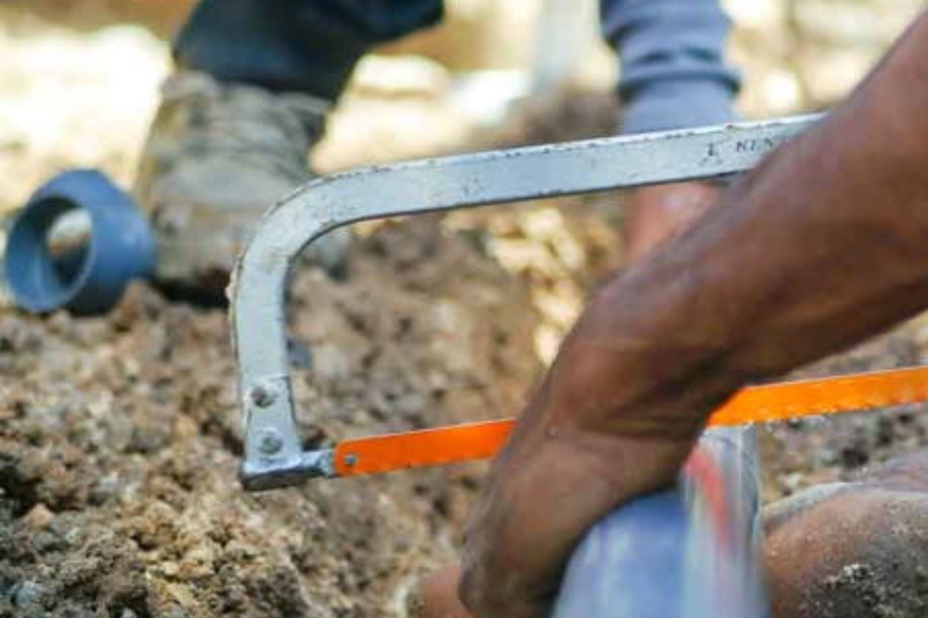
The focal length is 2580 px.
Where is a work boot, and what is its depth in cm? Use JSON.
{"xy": [224, 175], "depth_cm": 129.1}
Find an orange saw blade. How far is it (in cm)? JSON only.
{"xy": [826, 399], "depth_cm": 95.8}
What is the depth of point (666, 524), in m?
0.785
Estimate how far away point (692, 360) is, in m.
0.772
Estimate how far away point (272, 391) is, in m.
0.927
